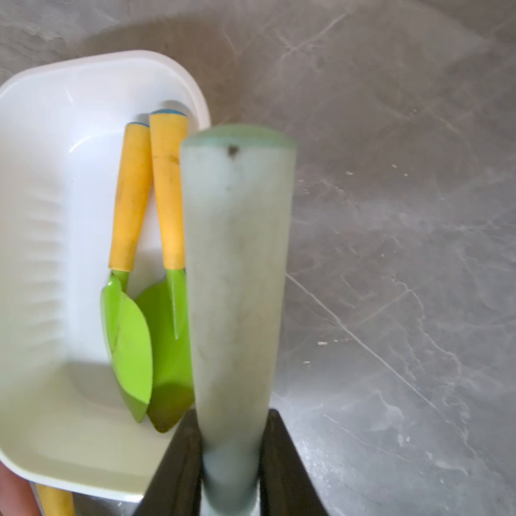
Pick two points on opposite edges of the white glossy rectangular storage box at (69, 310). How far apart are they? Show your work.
Real size ≈ 25.5 cm
Opposite edges: (48, 484), (101, 55)
Size in pixels = √((101 - 48)² + (484 - 55)²) = 432 px
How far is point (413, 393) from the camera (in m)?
0.198
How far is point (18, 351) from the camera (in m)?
0.212
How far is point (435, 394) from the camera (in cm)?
19.5
